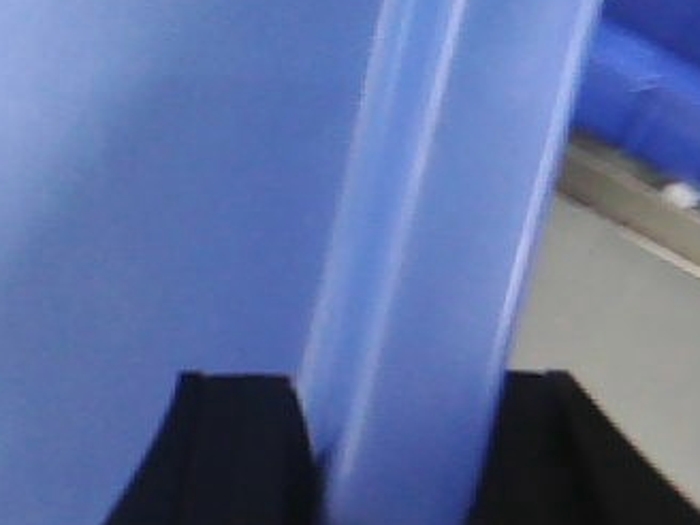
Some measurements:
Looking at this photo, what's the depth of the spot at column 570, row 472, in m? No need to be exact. 0.09 m or so.
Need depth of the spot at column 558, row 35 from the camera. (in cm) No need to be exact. 10 cm or so.
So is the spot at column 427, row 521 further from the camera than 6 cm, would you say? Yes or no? Yes.
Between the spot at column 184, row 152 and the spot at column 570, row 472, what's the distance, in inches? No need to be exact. Approximately 3 in.
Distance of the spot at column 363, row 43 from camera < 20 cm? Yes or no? Yes.
